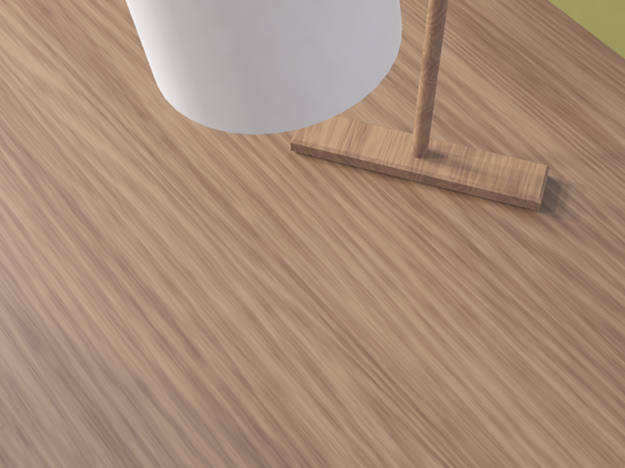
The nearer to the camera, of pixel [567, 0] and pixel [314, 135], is pixel [314, 135].
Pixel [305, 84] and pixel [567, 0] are 190.5 cm apart.
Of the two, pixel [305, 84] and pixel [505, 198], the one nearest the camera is pixel [305, 84].
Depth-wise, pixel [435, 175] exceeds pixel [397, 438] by 8.6 cm.
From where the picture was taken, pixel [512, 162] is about 64.6 cm away.
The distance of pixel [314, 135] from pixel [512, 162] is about 12.5 cm.
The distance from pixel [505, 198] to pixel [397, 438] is 17.1 cm.
